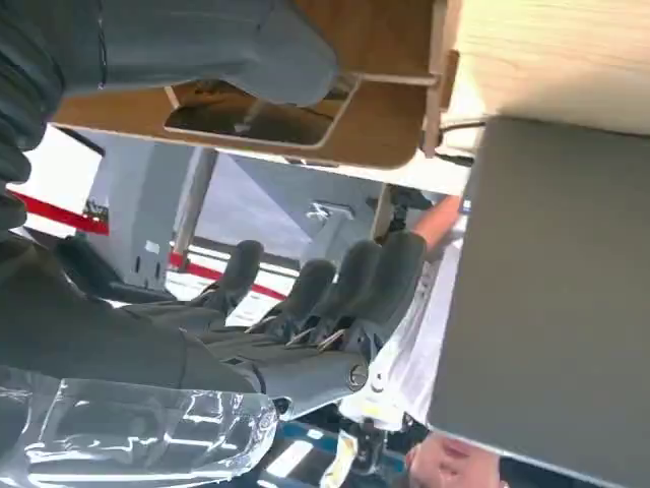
whats closer to the camera the wooden box at pixel column 371, row 123 or the surface at column 619, row 157
=> The wooden box at pixel column 371, row 123.
Need the farther of the surface at column 426, row 49 and the surface at column 583, row 93 from the camera.
=> The surface at column 583, row 93.
am i right that the surface at column 495, row 281 is further from camera than the surface at column 173, row 167
Return a boolean.
=> False
Which is at a greater distance from the camera, the surface at column 371, row 93 or the surface at column 512, row 158?
=> The surface at column 512, row 158.
